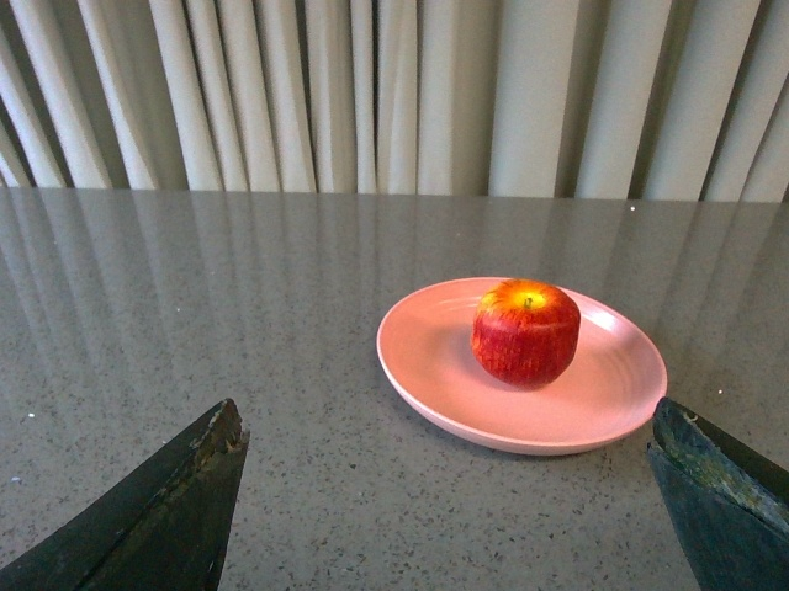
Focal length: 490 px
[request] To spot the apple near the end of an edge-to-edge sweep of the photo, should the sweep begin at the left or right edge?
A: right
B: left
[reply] B
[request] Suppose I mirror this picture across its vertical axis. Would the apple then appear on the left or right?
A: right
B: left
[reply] B
